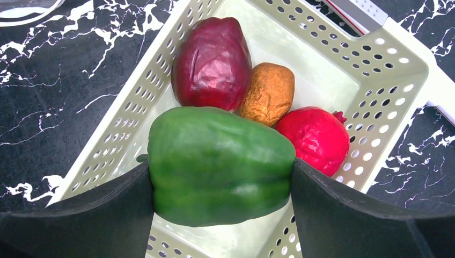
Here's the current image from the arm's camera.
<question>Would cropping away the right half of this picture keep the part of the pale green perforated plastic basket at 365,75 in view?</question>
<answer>No</answer>
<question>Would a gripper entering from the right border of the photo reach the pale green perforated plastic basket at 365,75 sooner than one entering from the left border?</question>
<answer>Yes</answer>
